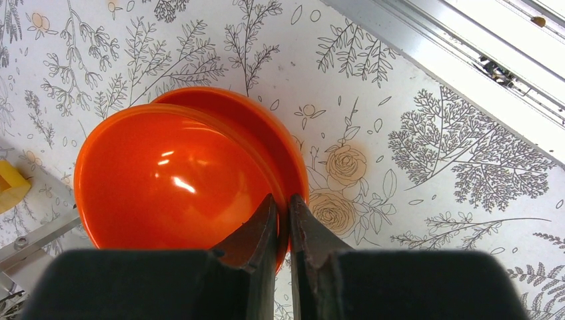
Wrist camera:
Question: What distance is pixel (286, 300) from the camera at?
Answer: 25.2 centimeters

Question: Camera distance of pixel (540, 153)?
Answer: 15.6 centimeters

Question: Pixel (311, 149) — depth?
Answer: 19.6 centimeters

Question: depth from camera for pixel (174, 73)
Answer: 20.7 centimeters

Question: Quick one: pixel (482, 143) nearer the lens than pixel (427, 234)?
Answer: yes

